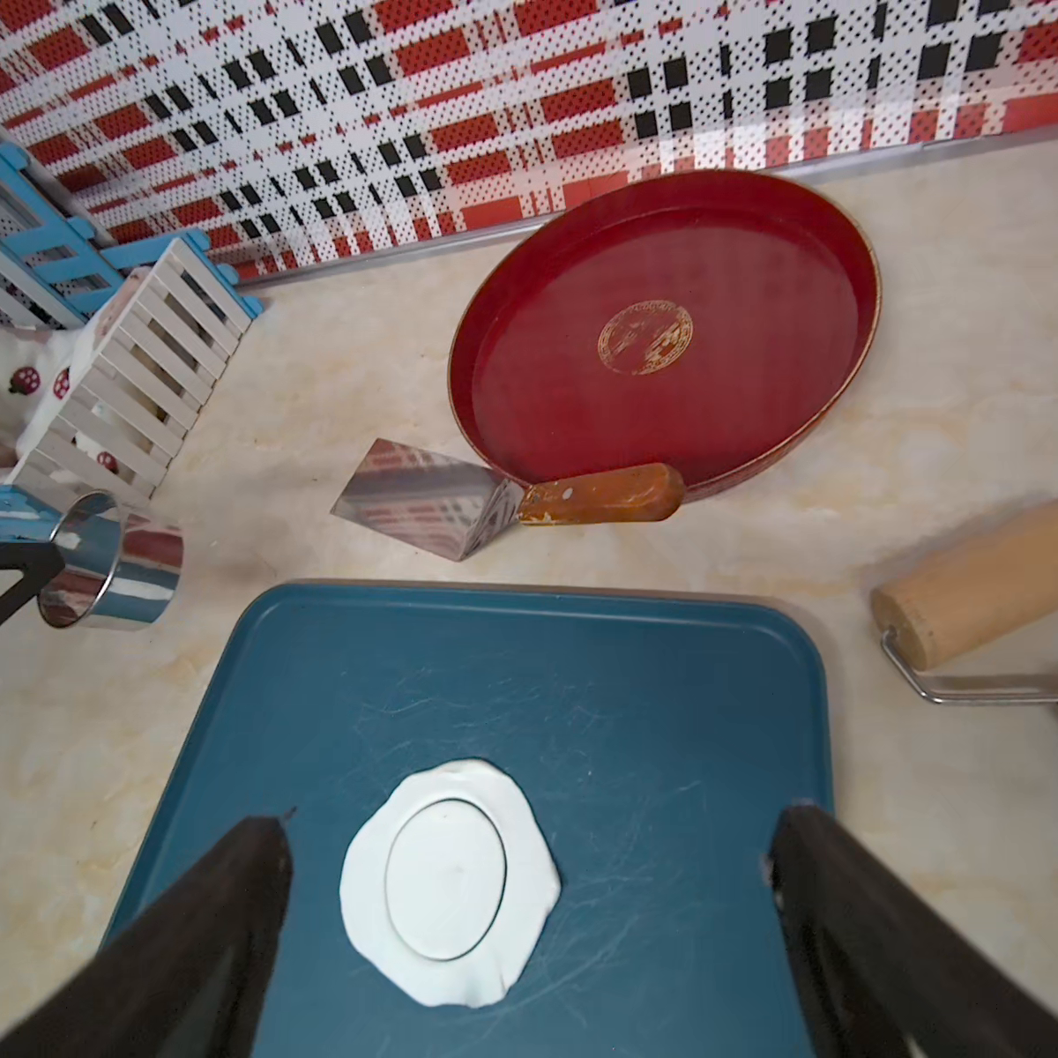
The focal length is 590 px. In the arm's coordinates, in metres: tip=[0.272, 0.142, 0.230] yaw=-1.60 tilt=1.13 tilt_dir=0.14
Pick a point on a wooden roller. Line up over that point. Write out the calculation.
Wooden roller: at (1007, 577)
Going straight down, the gripper lands at: (683, 940)
Gap right in the picture: about 0.158 m
Gap up in the picture: about 0.119 m
Picture right, in the arm's axes = (cos(yaw), sin(yaw)) = (cos(-1.60), sin(-1.60)) = (-0.029, -1.000)
Picture up, in the arm's axes = (-sin(yaw), cos(yaw)) = (1.000, -0.029)
Move = gap right * picture right + gap up * picture up = 0.158 * (-0.029, -1.000) + 0.119 * (1.000, -0.029) = (0.114, -0.161) m
Goal = tip + move = (0.272, 0.142) + (0.114, -0.161) = (0.386, -0.019) m
Distance to move = sqrt(0.114^2 + (-0.161)^2) = 0.197 m
Already lined up (within 0.02 m)? 0.197 >= 0.02, so no
